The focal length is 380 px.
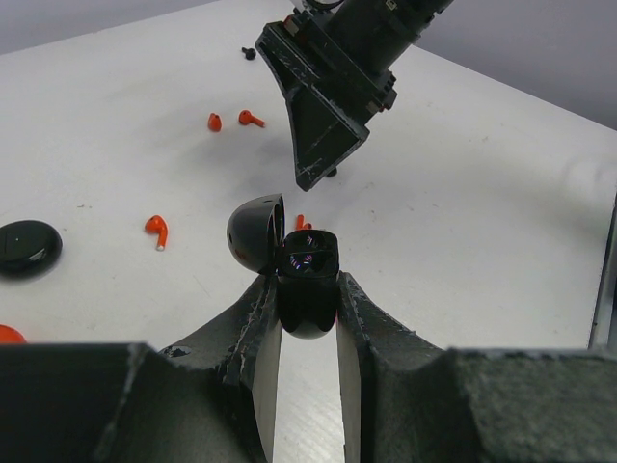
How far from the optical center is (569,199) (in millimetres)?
440

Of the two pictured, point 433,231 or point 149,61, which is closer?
point 433,231

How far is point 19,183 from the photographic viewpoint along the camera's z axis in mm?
333

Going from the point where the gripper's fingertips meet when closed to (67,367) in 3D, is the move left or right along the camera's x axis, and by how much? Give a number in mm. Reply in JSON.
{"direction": "left", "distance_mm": 22}

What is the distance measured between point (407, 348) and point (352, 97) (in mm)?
239

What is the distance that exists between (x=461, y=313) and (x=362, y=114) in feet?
0.590

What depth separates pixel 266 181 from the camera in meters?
0.382

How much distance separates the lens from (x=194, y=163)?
1.260 ft

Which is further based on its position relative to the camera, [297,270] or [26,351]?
[297,270]

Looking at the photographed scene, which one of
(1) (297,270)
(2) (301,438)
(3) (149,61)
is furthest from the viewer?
(3) (149,61)

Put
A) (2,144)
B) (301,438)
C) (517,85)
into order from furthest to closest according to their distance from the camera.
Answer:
(517,85) > (2,144) > (301,438)

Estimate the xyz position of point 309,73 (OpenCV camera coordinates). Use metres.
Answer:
(0.001, -0.109, 0.254)

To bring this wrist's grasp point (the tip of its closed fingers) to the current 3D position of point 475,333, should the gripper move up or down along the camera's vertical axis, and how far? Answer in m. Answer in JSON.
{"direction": "down", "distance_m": 0.061}

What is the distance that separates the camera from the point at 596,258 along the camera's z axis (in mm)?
382

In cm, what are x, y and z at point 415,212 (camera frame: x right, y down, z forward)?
(10.9, -2.3, 38.5)

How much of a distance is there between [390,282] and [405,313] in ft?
0.101

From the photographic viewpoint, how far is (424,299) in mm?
316

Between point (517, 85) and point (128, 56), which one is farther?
point (517, 85)

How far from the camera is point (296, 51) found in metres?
0.253

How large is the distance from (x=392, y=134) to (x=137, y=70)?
0.339 metres

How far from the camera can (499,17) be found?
61.2cm

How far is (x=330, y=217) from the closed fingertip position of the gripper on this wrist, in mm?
216

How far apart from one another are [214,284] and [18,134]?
269mm

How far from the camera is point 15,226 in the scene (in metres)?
0.282

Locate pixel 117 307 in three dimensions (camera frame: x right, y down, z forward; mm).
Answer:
(-139, 52, 271)

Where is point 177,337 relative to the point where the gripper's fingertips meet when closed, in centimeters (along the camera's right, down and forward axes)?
(-9.2, 5.3, 11.4)

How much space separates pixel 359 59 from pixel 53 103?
0.351 metres
